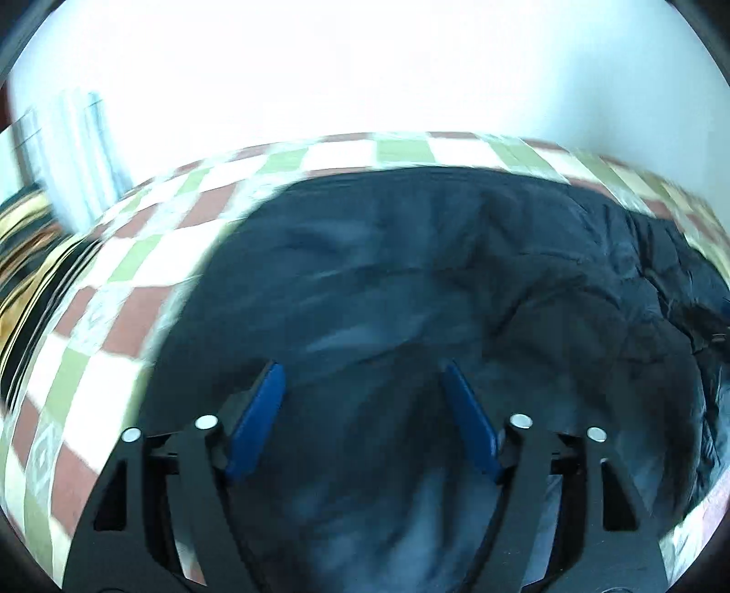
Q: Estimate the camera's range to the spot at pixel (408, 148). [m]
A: It's 0.400 m away.
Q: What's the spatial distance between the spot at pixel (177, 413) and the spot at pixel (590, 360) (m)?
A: Best guess: 0.203 m.
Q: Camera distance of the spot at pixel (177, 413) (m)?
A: Depth: 0.102 m.
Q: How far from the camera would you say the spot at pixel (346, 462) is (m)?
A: The spot at pixel (346, 462) sits about 0.094 m away.
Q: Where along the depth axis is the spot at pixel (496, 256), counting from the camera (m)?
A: Roughly 0.161 m.
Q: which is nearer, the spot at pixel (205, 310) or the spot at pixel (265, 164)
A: The spot at pixel (205, 310), I think.
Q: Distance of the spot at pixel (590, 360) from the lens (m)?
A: Approximately 0.107 m.
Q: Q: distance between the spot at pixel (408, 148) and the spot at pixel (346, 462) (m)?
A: They're about 0.432 m apart.
